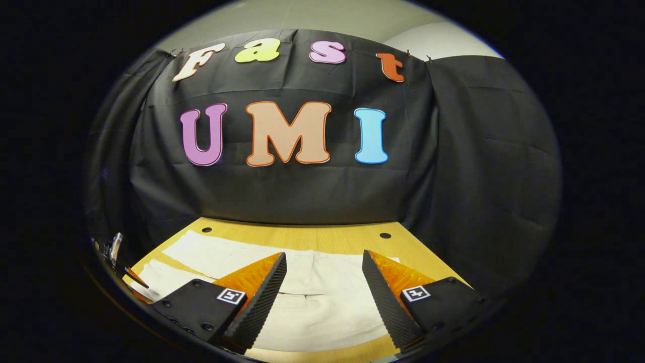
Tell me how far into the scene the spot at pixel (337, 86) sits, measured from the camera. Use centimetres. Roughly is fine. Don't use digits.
fifty-three centimetres
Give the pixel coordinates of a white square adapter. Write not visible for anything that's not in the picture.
not visible
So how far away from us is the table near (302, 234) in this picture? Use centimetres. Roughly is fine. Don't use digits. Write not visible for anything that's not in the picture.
fifty-nine centimetres
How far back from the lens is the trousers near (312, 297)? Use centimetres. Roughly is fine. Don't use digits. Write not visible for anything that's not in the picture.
twenty-nine centimetres
